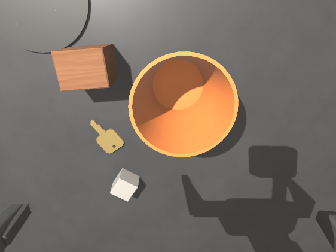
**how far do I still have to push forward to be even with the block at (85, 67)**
5.9 inches

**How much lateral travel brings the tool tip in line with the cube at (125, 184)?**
Left 2.4 inches

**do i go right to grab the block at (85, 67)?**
No

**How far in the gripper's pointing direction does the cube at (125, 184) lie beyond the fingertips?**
6.3 inches

